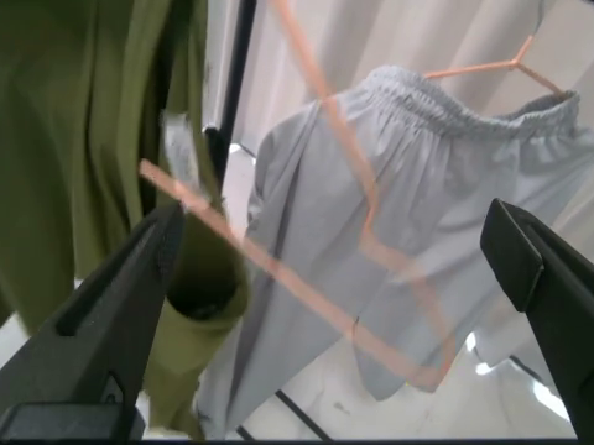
farther target (the spot at pixel (406, 414), the spot at pixel (573, 171)) ... spot at pixel (406, 414)
the spot at pixel (545, 401) distance from lens (cm) ... 135
the spot at pixel (519, 27) camera distance (cm) ... 93
spatial distance the spot at pixel (545, 401) to the spot at pixel (406, 414) (cm) ... 55
